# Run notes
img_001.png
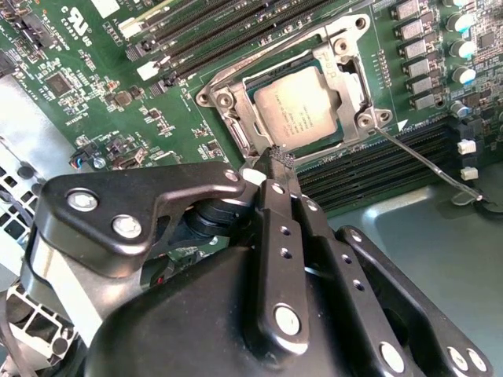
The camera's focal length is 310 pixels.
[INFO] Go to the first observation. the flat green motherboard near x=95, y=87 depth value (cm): 18
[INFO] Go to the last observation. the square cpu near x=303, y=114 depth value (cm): 18
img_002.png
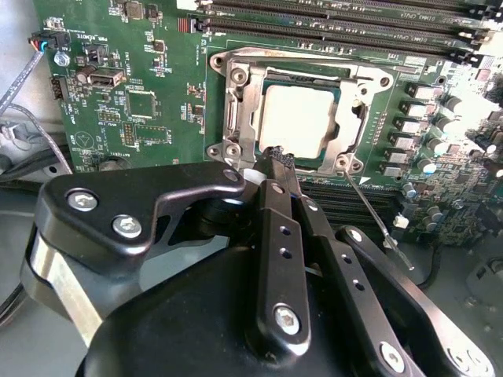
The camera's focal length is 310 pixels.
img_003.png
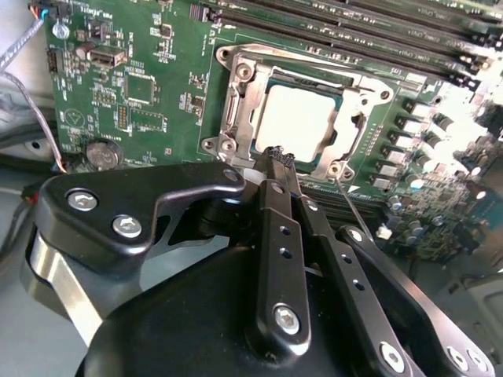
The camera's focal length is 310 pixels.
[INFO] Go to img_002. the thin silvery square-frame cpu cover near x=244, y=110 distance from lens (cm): 18
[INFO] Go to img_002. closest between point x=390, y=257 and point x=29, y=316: point x=29, y=316
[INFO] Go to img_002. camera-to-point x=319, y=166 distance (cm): 19
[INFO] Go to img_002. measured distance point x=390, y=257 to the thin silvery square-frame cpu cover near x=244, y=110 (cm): 16
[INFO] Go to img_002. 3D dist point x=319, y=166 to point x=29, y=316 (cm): 18
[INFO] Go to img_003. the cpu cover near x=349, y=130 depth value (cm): 18
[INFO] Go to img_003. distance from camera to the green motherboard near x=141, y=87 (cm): 18
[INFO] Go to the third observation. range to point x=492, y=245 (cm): 22
